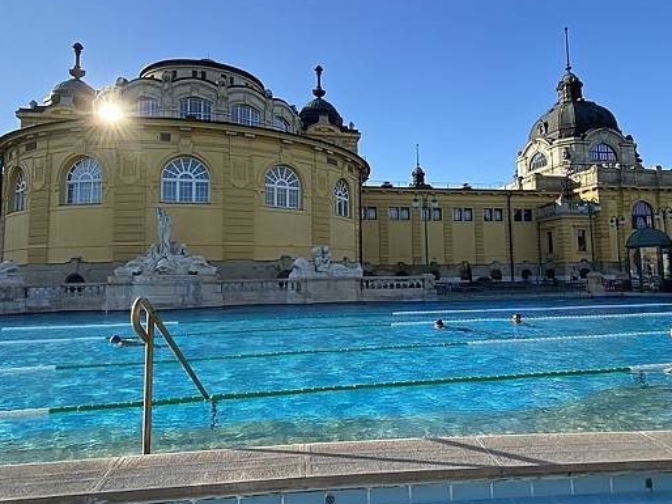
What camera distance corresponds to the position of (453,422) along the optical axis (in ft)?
18.1

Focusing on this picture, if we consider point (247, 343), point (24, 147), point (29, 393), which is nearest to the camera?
point (29, 393)

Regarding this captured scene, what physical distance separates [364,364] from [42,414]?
5116 millimetres

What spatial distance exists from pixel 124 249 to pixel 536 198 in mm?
38240

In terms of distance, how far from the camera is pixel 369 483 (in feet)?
10.7

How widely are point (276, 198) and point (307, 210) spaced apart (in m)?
2.10

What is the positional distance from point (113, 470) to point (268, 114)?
112 feet

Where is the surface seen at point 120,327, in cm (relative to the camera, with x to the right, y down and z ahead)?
(-642, 226, 1459)

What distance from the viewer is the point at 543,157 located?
5474 centimetres

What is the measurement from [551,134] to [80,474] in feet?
194

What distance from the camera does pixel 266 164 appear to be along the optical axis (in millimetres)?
27902

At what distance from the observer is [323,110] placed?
44856mm

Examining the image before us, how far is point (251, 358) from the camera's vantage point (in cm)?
967

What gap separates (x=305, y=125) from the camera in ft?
143

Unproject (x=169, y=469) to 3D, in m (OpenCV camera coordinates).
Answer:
(-1.20, 1.57, 3.55)

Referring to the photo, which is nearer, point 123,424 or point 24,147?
point 123,424

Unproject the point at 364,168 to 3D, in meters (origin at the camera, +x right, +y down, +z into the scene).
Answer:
(2.13, -6.31, 35.72)

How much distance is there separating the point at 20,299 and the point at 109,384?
1480 cm

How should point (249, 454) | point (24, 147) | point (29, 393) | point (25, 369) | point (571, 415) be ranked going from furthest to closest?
point (24, 147)
point (25, 369)
point (29, 393)
point (571, 415)
point (249, 454)

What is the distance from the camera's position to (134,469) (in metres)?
3.55

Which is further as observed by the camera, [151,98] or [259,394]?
[151,98]

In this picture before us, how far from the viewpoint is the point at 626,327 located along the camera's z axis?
1344 cm

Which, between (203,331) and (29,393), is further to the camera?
(203,331)
